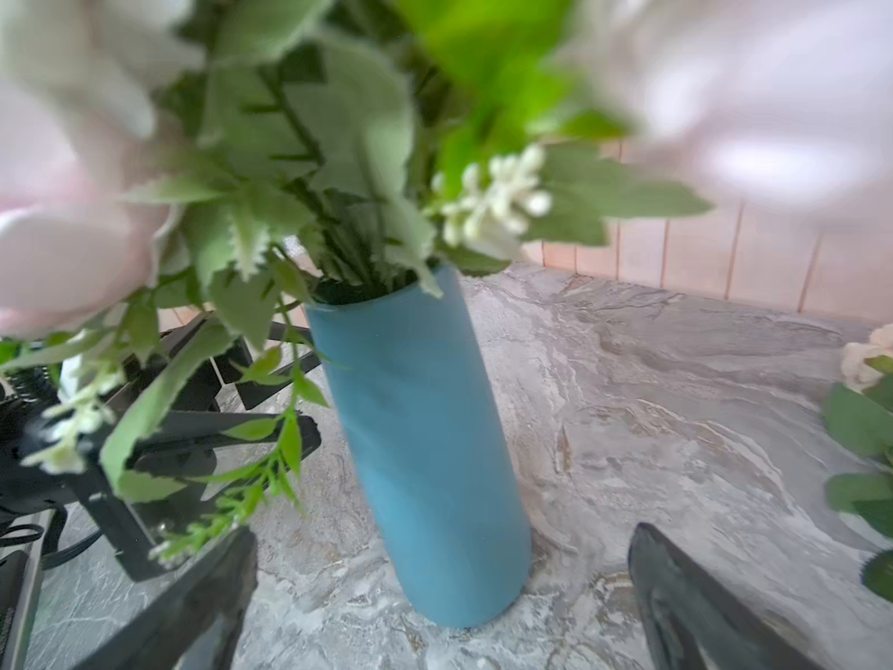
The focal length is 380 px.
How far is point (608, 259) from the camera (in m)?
0.578
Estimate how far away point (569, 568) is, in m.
0.254
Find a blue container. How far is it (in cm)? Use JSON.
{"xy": [407, 378], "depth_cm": 16.3}
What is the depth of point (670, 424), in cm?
32.3
